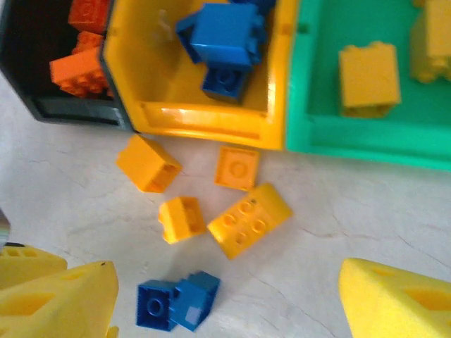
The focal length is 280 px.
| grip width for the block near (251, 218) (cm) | 3.0 |
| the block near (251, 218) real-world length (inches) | 2.3 |
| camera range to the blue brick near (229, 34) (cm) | 18.0 |
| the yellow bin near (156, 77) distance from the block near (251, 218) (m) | 0.135 |
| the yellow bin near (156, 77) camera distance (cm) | 22.3 |
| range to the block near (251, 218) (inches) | 8.0 |
